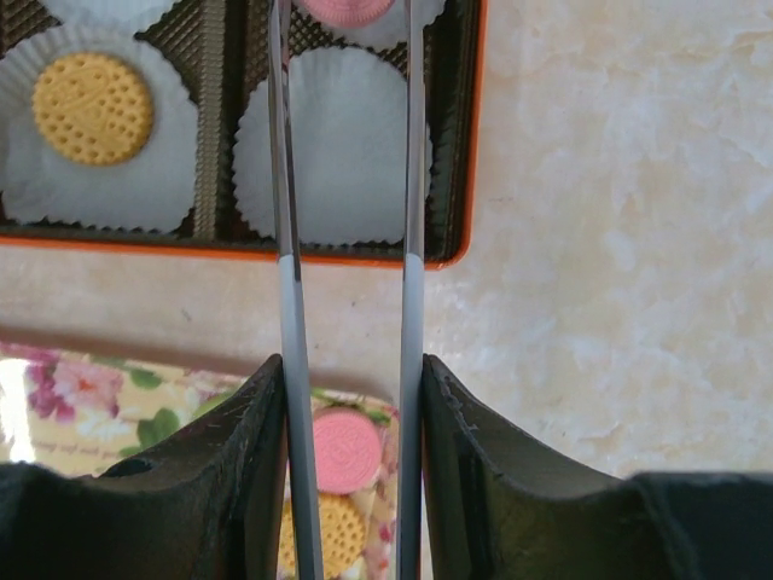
<question>What's the camera's distance to the orange cookie at pixel (92, 97) (meters)?</question>
<answer>0.226 m</answer>
<question>Not the length, the width: how wide is the orange cookie at pixel (92, 97) (meters)?</question>
<answer>0.049 m</answer>
<question>Camera distance of the pink cookie at pixel (348, 446) (meters)?</question>
<answer>0.269 m</answer>
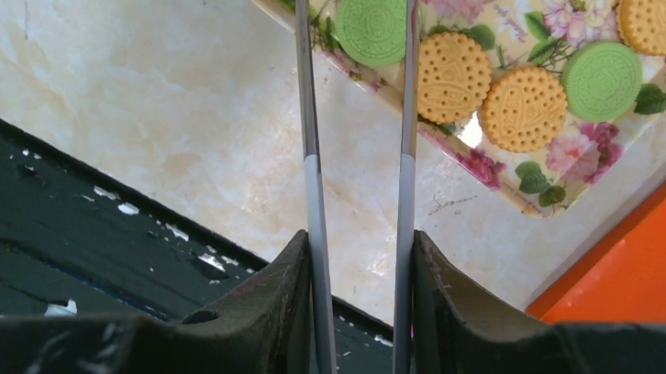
<question>What's the camera's distance to the green cookie at pixel (602, 71) (meters)?</question>
<answer>0.219 m</answer>
<question>Not the length, the width: how wide is the green cookie at pixel (602, 71) (meters)?</question>
<answer>0.044 m</answer>
<question>Camera distance of the floral tray (meters)?</question>
<answer>0.216 m</answer>
